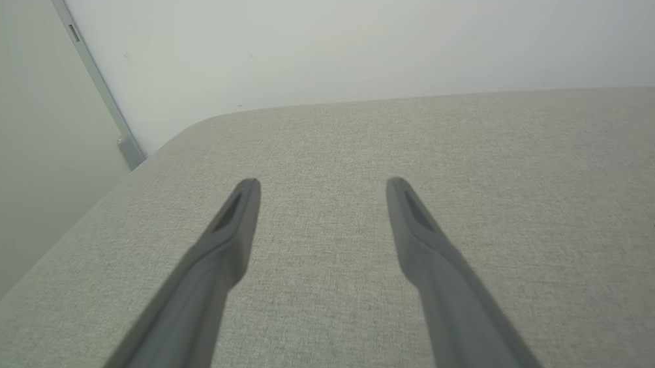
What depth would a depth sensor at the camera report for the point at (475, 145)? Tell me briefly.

It's 321 millimeters away.

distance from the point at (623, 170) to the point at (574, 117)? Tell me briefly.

That's roughly 106 millimeters.

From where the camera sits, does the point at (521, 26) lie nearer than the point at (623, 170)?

no

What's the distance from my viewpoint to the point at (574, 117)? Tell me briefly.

Estimated at 339 millimeters.

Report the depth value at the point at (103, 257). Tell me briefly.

293 millimeters.

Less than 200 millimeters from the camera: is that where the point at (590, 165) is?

no

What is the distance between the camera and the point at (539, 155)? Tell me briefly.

It's about 291 millimeters away.

